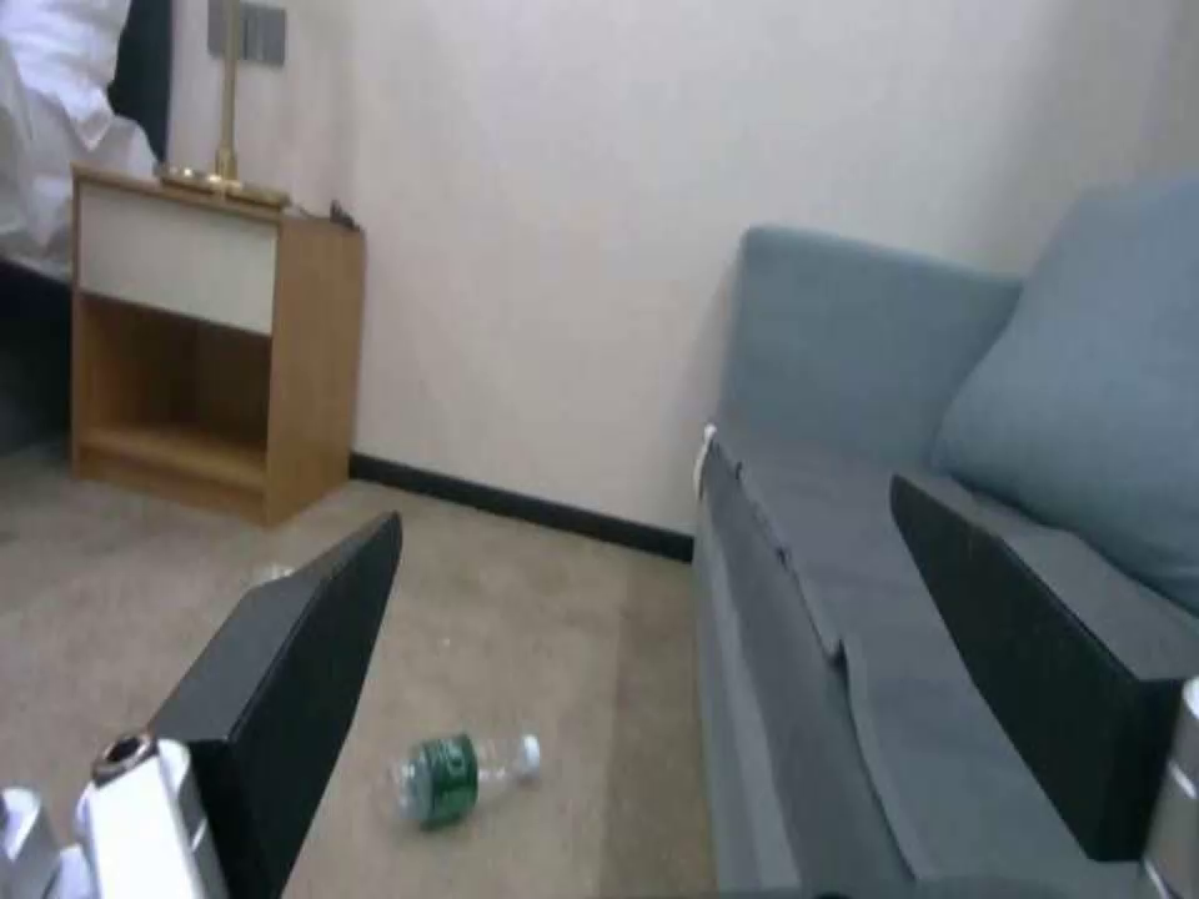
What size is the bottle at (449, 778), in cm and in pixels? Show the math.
Physical size: about 16.7 cm
Edges: (396, 795), (540, 750)
Size in pixels = sqrt((540 - 396)^2 + (795 - 750)^2) = 151 px
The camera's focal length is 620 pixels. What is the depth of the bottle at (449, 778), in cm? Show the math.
Distance = focal length * physical size / size in pixels = 620 * 16.7 / 151 = 68.6 cm
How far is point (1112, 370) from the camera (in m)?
0.760
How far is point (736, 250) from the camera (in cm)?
132.5
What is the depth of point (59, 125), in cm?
113.1
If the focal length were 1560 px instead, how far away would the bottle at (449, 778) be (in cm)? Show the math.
Distance = focal length * physical size / size in pixels = 1560 * 16.7 / 151 = 172.5 cm
